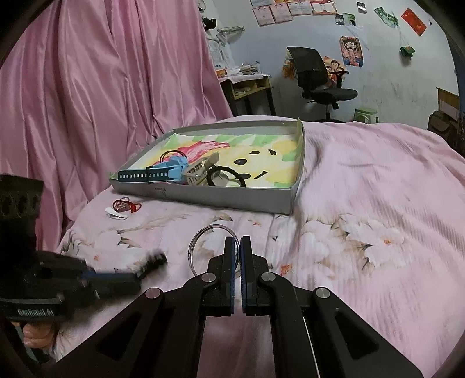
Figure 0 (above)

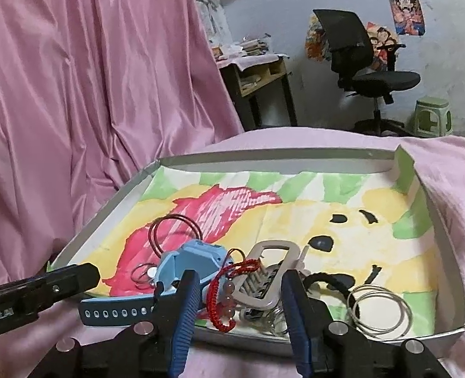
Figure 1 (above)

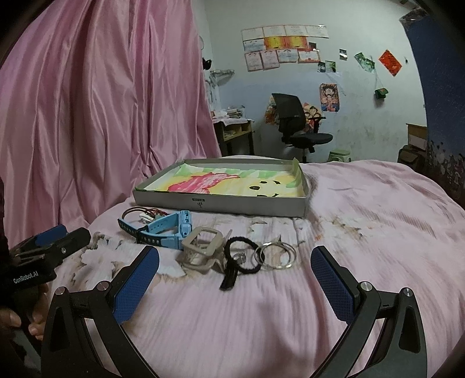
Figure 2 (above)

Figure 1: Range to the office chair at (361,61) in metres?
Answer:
1.430 metres.
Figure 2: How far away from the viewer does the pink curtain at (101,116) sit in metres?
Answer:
About 0.429 metres.
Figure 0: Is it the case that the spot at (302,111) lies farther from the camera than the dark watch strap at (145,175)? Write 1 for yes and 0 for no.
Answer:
1
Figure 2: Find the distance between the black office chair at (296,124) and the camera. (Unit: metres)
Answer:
It's about 1.746 metres away.
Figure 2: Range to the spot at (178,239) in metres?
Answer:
Depth: 0.201 metres.
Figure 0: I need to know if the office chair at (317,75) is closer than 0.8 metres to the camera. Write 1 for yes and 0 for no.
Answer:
0
